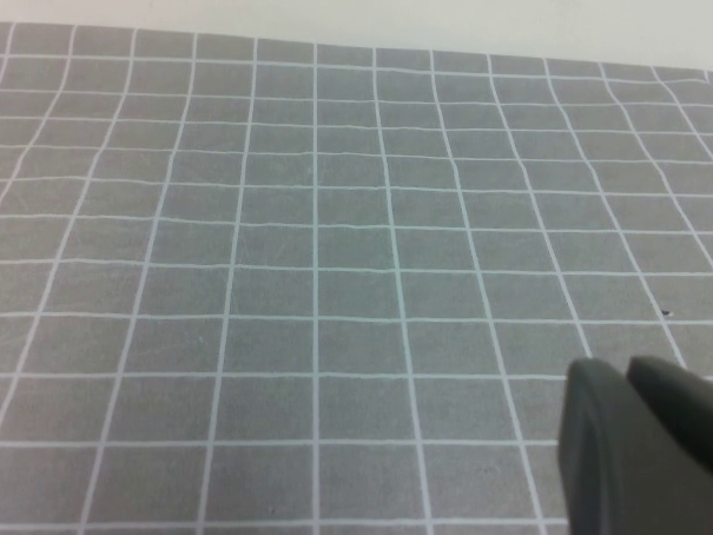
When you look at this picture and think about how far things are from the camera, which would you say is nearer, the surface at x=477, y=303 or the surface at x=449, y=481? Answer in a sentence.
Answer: The surface at x=449, y=481 sits closer.
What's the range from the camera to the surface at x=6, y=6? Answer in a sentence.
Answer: It's about 48.2 cm away.
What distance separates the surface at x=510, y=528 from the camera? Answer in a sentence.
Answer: I'd say 24.6 cm.
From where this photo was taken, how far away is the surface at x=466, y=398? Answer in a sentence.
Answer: I'd estimate 28.8 cm.
